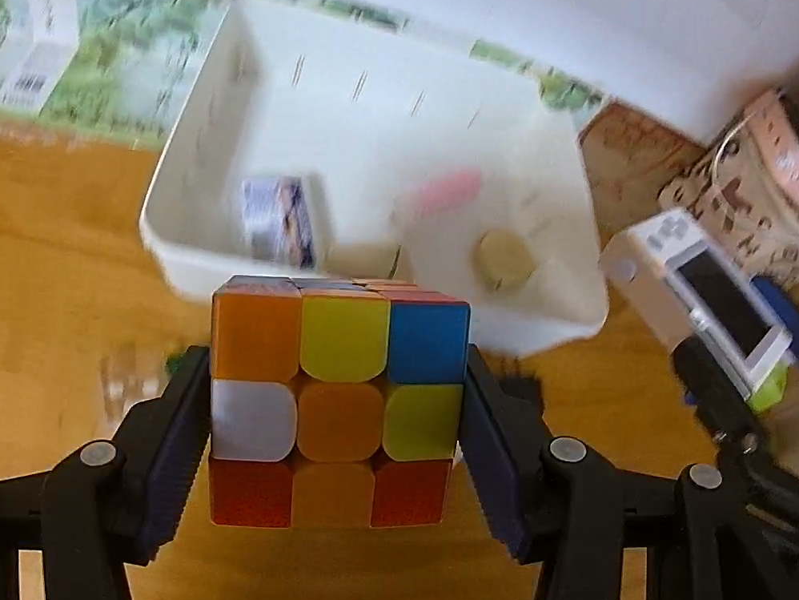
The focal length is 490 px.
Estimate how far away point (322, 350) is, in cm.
9.7
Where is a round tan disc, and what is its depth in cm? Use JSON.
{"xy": [505, 259], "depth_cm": 39.5}
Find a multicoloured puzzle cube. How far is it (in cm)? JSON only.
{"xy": [337, 404], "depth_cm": 9.6}
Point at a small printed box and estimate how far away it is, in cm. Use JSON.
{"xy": [279, 219], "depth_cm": 34.1}
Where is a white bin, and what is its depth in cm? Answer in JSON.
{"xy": [199, 191], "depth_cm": 37.5}
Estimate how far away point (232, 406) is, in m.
0.094
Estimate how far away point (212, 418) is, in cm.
9.3
